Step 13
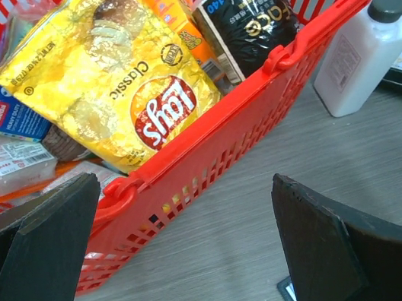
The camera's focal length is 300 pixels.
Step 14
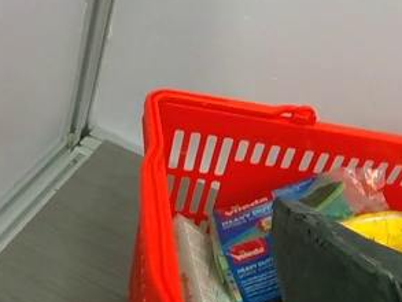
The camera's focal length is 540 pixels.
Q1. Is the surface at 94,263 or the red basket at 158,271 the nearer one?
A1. The red basket at 158,271

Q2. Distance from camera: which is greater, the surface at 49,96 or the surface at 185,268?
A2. The surface at 49,96

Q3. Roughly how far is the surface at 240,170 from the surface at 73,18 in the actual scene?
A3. 306 millimeters

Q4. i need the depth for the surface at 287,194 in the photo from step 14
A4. 491 millimeters

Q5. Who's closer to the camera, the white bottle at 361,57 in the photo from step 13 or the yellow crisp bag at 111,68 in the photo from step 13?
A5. The yellow crisp bag

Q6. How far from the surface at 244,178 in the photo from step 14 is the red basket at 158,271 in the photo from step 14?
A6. 224 millimeters

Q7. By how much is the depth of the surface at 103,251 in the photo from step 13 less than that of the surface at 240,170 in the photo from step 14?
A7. 243 millimeters

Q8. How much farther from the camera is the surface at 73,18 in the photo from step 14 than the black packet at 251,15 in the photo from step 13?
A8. 359 millimeters

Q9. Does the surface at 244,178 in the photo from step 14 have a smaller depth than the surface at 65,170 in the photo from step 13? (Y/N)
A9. N

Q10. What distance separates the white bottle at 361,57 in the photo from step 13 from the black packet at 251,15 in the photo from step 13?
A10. 159 millimeters

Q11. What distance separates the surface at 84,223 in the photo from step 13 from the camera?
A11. 129 millimeters

